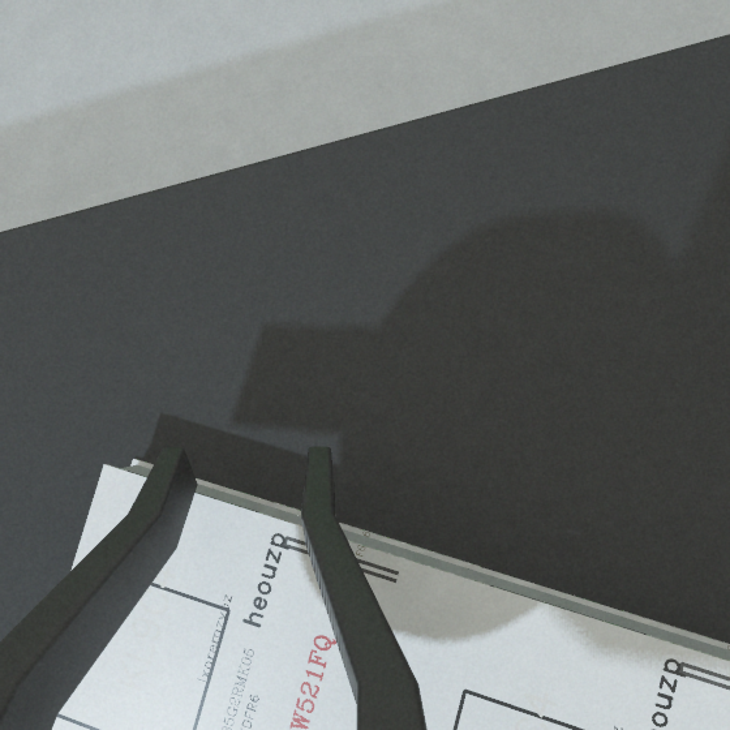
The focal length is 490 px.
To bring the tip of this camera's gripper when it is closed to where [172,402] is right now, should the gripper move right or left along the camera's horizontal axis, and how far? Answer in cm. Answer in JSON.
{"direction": "left", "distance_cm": 3.5}

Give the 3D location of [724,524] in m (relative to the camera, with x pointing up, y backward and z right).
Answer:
(-0.049, -0.150, 0.109)

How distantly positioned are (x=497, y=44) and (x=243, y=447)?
1088 millimetres

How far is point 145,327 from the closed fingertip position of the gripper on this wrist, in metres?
0.07

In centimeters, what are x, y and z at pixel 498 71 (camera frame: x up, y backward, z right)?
(57.9, -97.0, 26.3)

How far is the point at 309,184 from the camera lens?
0.561 ft

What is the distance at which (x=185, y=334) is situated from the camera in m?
0.17

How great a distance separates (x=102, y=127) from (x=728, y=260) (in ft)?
3.94

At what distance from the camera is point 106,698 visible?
0.476 ft

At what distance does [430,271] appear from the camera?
16.5 centimetres

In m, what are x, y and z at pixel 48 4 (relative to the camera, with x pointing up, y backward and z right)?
(0.786, -1.073, -0.689)

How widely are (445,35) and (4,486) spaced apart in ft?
3.65

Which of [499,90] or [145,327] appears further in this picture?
[499,90]

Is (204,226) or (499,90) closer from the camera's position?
(204,226)

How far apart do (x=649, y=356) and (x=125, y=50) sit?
126.4 centimetres

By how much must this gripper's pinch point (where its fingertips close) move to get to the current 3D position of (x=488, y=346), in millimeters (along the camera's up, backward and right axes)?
(34, -25, 72)

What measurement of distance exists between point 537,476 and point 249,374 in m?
0.10

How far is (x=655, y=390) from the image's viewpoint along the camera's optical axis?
15.5 cm

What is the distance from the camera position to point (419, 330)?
163 millimetres

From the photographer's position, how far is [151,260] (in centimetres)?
17.4

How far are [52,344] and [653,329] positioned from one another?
20.3 cm

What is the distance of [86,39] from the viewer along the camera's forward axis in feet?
3.47

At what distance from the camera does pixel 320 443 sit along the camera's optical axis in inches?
6.41
